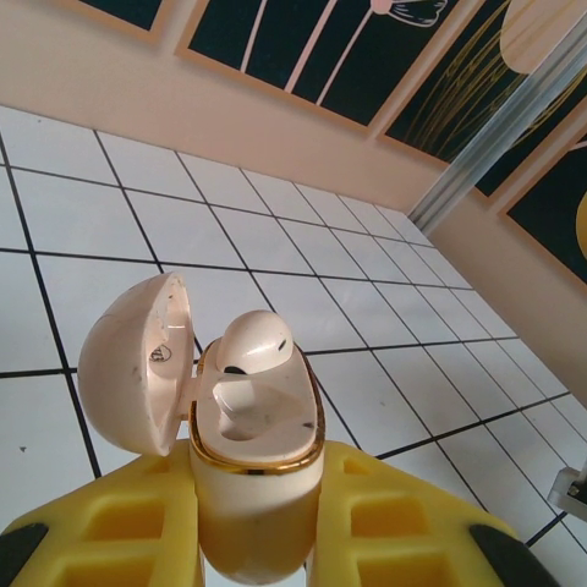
If I push the lid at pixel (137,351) from its left side, will it move toward the centre or away from the centre of the photo?

toward the centre

Scanning the picture right to left like Arabic text, which would you reach first, the earbud at pixel (257,343) or the lid?

the earbud

